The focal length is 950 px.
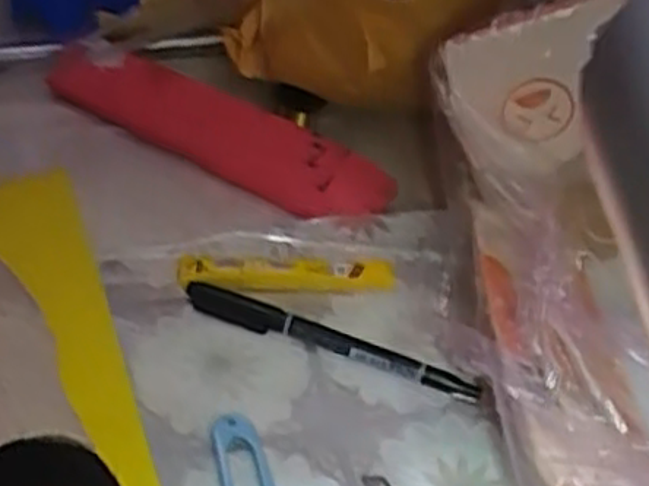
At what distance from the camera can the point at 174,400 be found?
413mm

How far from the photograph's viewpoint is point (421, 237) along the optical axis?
0.475 meters

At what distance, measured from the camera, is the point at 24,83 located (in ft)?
1.783

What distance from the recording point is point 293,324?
43.9cm

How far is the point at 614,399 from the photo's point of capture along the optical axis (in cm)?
33.5

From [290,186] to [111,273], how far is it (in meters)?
0.104

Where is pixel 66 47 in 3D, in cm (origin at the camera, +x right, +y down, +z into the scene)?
(-15.2, -11.6, 55.2)

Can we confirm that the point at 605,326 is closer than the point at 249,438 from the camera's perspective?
Yes

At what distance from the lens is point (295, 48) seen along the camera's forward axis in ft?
1.669

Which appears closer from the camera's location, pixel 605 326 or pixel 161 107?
pixel 605 326

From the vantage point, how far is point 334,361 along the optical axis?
43.2cm

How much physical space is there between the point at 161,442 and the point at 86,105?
22.6 cm

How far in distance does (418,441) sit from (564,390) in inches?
3.43

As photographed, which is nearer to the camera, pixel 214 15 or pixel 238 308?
pixel 238 308

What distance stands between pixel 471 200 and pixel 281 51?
0.154 m

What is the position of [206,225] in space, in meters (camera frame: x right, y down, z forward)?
(-0.060, -0.009, 0.482)

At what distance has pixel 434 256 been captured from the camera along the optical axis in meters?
0.480

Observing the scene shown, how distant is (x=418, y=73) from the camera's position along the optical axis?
0.457 m

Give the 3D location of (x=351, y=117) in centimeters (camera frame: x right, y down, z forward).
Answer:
(1.5, -7.0, 52.8)

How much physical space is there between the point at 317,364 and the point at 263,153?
0.132 meters

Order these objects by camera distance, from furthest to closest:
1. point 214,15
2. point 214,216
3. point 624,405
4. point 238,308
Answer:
point 214,15 → point 214,216 → point 238,308 → point 624,405

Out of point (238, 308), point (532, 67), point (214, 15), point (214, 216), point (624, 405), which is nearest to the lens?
point (624, 405)

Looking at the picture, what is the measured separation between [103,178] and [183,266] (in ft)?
0.264
